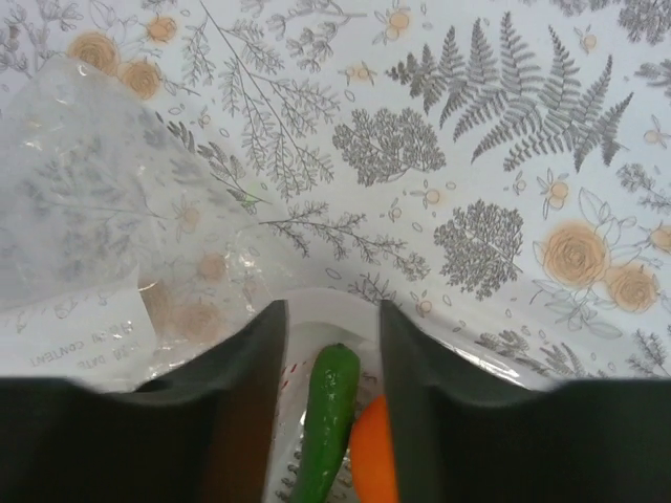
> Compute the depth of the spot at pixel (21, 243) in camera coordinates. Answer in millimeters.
293 mm
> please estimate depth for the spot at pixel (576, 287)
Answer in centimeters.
26 cm
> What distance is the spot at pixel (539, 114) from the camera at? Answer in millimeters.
267 mm
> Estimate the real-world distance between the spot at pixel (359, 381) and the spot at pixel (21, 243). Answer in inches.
10 in
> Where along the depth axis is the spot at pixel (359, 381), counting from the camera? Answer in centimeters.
27 cm
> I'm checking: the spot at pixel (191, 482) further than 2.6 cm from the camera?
yes
